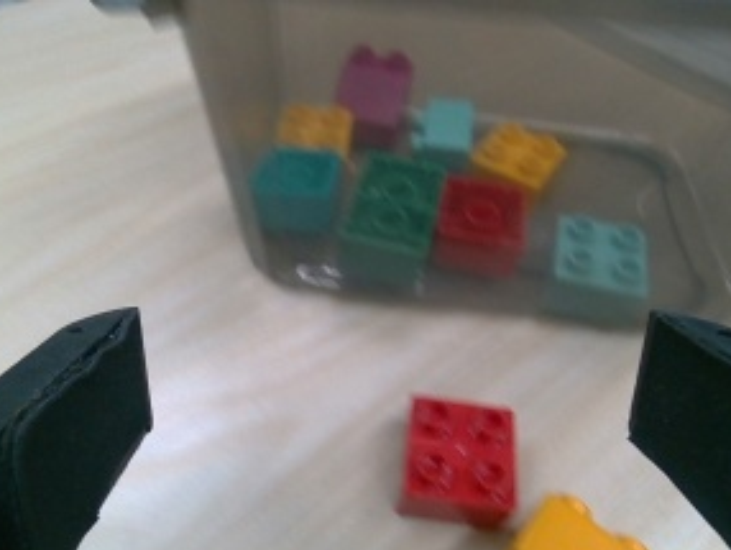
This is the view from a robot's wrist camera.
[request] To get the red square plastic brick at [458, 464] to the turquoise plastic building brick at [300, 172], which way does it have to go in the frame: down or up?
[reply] up
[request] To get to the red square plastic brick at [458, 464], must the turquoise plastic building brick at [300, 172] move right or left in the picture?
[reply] right
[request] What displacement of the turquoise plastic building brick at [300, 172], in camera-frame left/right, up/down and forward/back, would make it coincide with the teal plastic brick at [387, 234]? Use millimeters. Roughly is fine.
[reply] right by 27 millimeters; down by 16 millimeters; forward by 18 millimeters
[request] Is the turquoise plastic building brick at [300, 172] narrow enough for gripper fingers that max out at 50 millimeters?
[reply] yes
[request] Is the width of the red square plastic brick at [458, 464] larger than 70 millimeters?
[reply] no
